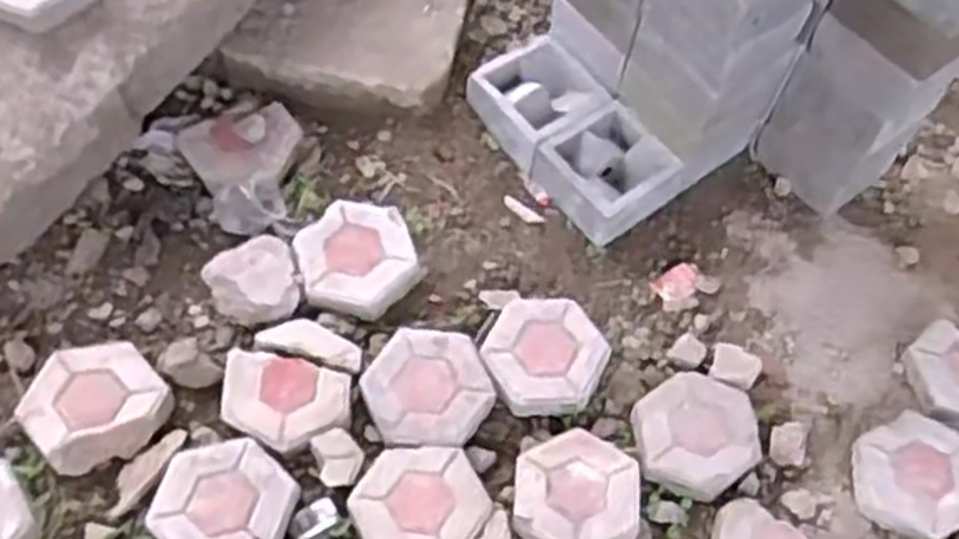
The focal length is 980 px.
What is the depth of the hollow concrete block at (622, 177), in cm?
181.6
